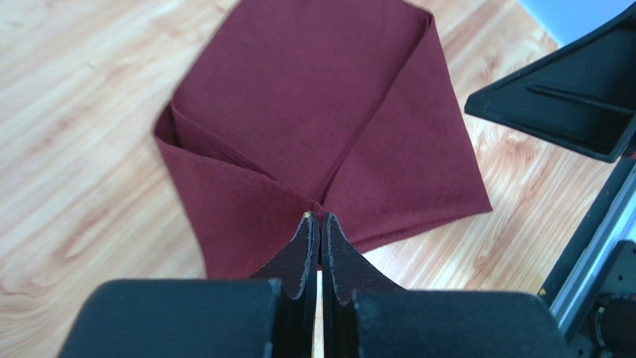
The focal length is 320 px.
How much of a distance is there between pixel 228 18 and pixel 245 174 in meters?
0.161

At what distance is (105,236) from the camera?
0.861 ft

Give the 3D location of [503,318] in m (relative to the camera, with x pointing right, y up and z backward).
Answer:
(0.018, -0.013, -0.031)

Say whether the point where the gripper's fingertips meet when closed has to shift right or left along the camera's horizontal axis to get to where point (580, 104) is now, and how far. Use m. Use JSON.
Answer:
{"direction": "right", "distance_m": 0.133}

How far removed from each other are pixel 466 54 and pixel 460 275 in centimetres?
25.2

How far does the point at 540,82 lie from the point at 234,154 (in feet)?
0.772

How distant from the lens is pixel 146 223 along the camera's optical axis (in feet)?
0.889

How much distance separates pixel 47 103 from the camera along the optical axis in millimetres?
269

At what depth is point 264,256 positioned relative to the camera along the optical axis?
27.9 centimetres

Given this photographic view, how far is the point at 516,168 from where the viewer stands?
365 millimetres

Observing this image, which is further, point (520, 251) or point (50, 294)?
point (520, 251)

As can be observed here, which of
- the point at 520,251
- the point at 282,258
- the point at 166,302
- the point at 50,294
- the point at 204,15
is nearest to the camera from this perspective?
the point at 166,302

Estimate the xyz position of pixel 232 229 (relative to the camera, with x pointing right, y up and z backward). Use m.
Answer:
(-0.078, -0.041, -0.279)

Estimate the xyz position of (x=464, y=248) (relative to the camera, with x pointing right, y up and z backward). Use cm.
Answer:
(14.8, -6.9, -33.4)

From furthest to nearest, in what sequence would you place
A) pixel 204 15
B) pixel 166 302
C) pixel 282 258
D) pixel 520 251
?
1. pixel 520 251
2. pixel 204 15
3. pixel 282 258
4. pixel 166 302

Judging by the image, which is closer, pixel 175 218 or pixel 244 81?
pixel 175 218

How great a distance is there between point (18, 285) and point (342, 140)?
0.952ft

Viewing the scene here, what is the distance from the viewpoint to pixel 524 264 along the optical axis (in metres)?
0.347

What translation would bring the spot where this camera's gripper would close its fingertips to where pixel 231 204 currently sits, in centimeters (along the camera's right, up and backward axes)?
(-7.8, 0.0, -13.1)

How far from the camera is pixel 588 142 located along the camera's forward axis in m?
0.164

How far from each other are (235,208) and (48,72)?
0.646ft

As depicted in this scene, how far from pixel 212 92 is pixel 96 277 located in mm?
184

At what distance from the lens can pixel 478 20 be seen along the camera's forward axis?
0.389 metres

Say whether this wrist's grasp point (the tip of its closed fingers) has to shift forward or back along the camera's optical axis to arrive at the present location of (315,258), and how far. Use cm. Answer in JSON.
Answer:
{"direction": "back", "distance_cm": 5.3}

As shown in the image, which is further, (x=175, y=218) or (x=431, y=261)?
(x=431, y=261)

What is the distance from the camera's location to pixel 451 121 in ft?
1.154

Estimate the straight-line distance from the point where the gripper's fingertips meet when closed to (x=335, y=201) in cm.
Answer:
16.2
